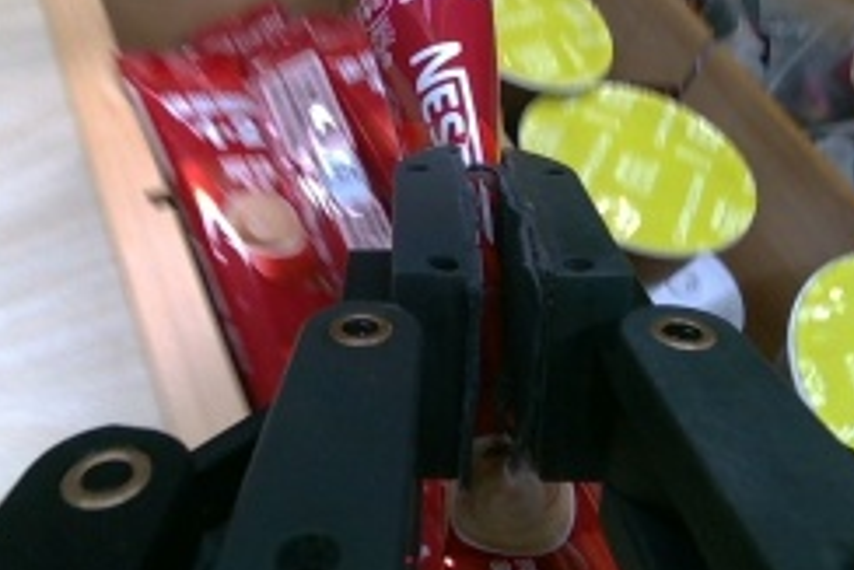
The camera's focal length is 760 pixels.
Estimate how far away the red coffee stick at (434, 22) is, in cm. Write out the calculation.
Actual size ≈ 1.9 cm
Edges: (369, 27), (492, 18)
Apparent size = √((492 - 369)² + (27 - 18)²) = 123 px
Distance from the camera = focal length × actual size / apparent size = 760 × 1.9 / 123 = 11.7 cm
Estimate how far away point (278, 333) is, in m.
0.131
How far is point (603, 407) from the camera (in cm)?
8.0
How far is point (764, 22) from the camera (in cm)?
22.4
